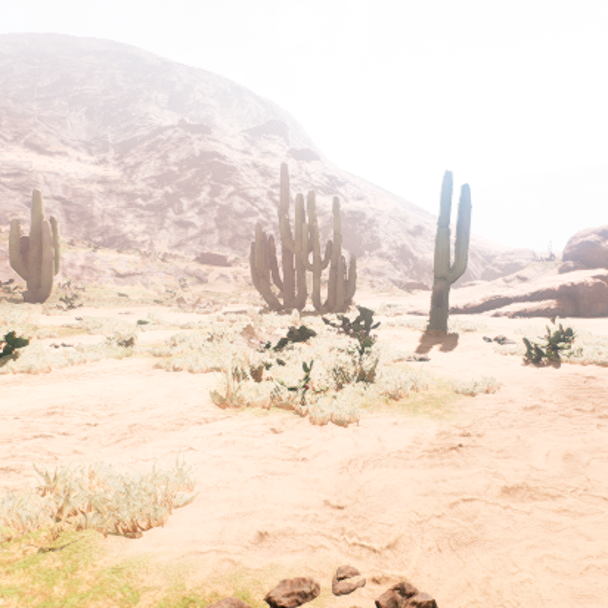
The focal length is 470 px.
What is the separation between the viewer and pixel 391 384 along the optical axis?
4.65 metres

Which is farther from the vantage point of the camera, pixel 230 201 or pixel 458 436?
pixel 230 201

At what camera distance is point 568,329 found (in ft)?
24.9

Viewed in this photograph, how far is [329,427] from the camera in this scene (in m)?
3.84

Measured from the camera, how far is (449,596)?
1.66 metres

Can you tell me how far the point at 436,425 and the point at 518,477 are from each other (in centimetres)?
108

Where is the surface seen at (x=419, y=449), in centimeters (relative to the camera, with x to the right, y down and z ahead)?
(84, 105, 325)

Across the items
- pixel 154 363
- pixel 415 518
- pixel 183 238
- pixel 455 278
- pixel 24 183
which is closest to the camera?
pixel 415 518

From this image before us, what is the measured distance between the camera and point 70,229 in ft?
152

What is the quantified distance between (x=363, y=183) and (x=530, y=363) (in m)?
70.9

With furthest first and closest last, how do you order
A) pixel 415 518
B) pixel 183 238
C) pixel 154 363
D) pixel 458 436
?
pixel 183 238 > pixel 154 363 > pixel 458 436 > pixel 415 518

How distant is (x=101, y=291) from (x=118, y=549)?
2500 cm

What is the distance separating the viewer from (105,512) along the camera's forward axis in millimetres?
2415

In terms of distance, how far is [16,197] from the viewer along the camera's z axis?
160ft

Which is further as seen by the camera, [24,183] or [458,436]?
[24,183]

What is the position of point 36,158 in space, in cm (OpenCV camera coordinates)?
(-2994, -1615, 5919)

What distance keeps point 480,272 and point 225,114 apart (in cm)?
5195

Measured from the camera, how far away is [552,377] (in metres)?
5.62

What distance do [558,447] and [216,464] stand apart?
241 cm

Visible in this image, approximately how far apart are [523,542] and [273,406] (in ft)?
9.28

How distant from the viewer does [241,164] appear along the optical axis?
5990 centimetres

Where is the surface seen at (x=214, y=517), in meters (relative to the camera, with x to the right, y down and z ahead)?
(-0.44, 1.09, 2.38)

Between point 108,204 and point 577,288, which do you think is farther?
point 108,204
